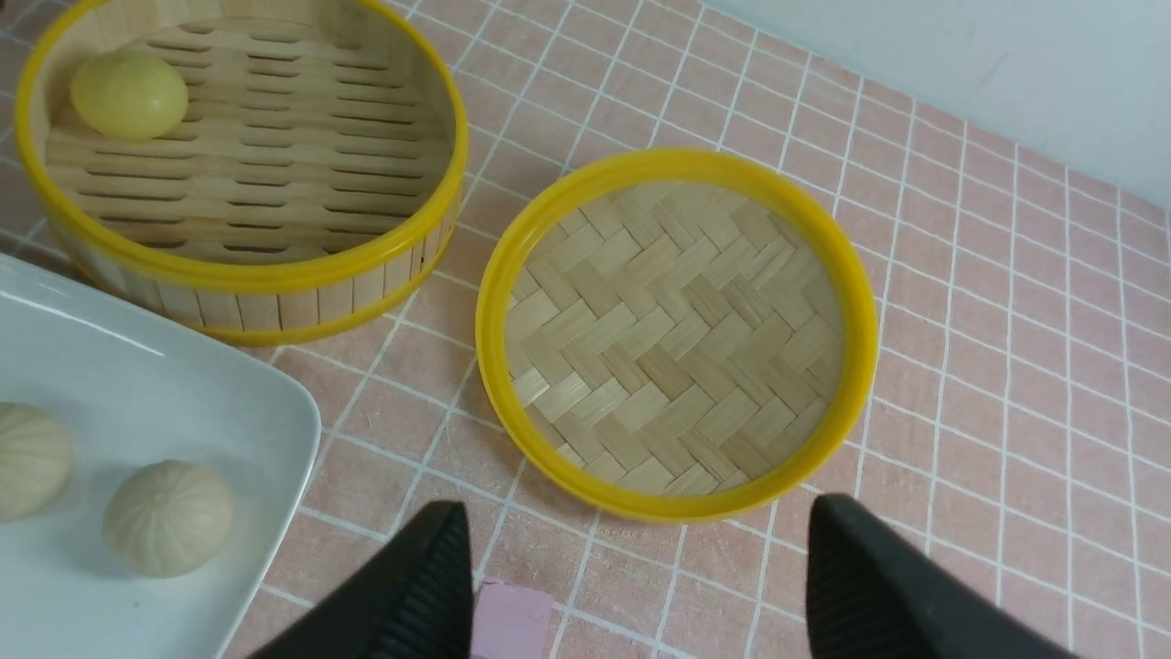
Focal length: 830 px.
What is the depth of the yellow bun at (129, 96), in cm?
44.3
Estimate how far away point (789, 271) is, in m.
0.494
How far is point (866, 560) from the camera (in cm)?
9.4
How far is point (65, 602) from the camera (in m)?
0.366
